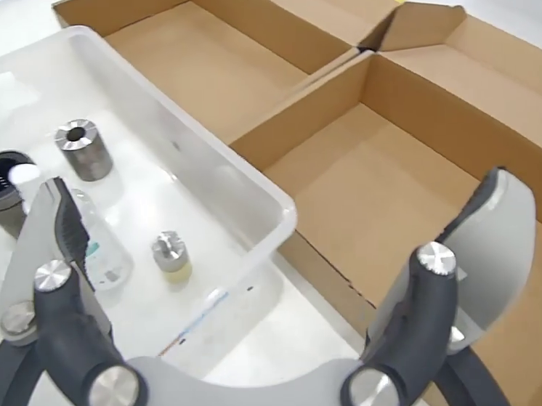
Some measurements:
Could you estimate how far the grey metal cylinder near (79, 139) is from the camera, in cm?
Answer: 33.0 centimeters
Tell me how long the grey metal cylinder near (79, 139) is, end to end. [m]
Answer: 0.060 meters
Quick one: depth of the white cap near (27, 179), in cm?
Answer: 18.3 centimeters
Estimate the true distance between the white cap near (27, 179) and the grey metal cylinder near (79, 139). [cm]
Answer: 15.6 centimeters
